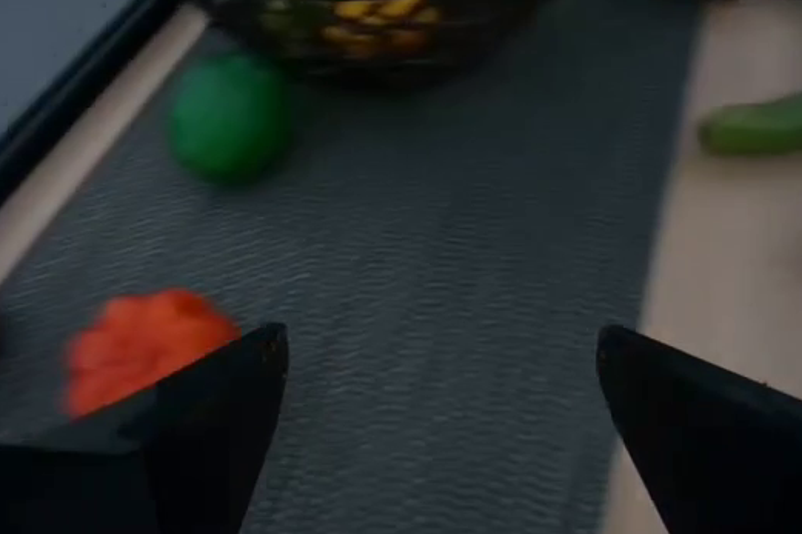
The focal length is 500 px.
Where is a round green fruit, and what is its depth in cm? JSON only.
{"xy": [228, 126], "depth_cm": 27.7}
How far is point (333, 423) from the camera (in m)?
0.254
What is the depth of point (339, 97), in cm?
34.9
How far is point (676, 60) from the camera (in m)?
0.358
